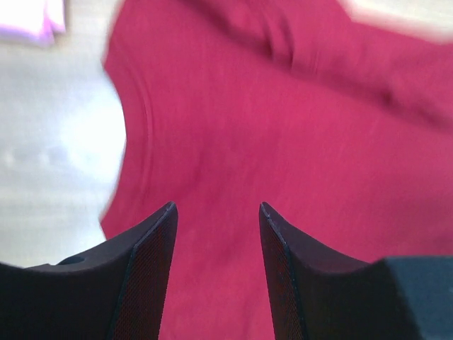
Measure the gap from the fingertips to the red cloth at (306, 110). Tell me briefly. -> approx 16.5 cm
